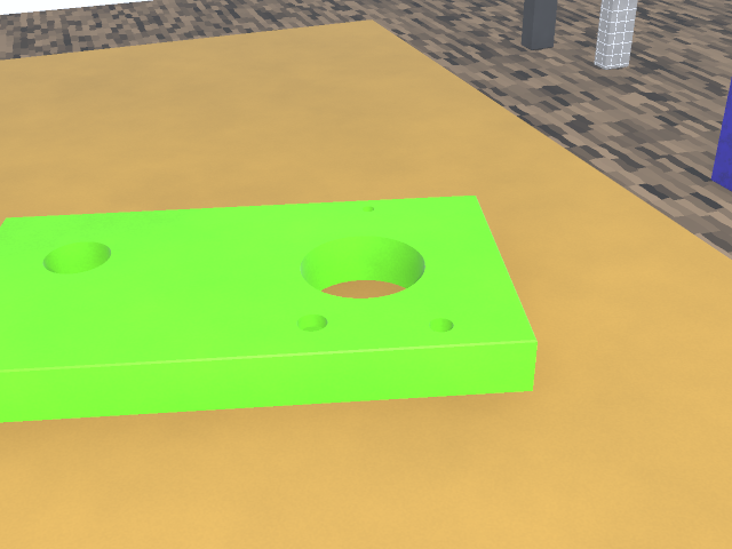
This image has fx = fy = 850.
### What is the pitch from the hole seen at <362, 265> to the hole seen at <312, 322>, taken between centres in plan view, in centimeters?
4 centimeters

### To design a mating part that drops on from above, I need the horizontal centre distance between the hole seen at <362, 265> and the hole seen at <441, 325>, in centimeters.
4 centimeters

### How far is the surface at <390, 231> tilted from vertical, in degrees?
90 degrees

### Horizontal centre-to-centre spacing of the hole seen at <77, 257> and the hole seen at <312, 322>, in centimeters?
9 centimeters

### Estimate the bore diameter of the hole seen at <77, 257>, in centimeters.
2 centimeters

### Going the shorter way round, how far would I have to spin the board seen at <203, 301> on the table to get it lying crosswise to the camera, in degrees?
4 degrees

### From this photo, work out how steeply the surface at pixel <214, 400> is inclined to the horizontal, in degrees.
90 degrees

